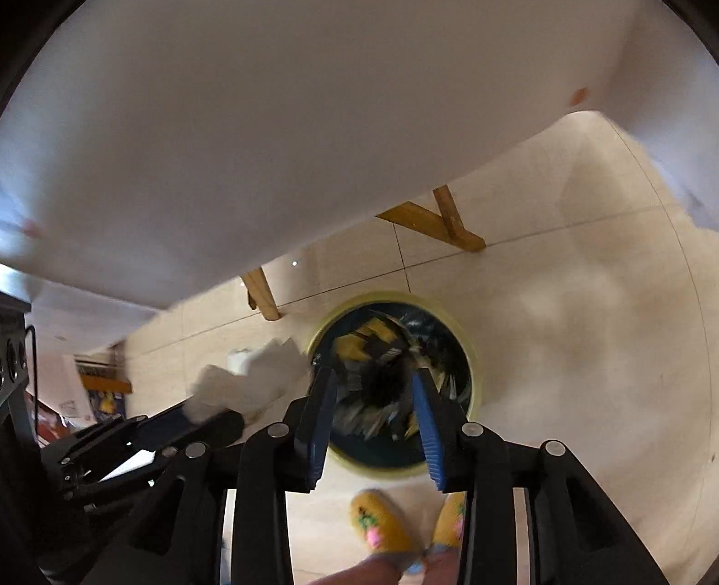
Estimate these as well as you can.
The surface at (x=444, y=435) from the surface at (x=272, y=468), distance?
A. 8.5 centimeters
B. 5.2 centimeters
B. 5.2 centimeters
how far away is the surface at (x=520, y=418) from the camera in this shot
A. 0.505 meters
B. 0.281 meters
A. 0.505 meters
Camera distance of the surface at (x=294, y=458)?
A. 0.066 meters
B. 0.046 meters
A. 0.066 meters
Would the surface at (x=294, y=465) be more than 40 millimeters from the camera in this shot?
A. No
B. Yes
B. Yes
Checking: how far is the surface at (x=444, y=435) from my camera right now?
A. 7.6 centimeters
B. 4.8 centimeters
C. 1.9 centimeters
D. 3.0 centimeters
A. 7.6 centimeters
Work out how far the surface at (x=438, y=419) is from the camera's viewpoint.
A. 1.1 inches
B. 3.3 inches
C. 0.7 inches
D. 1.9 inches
B. 3.3 inches
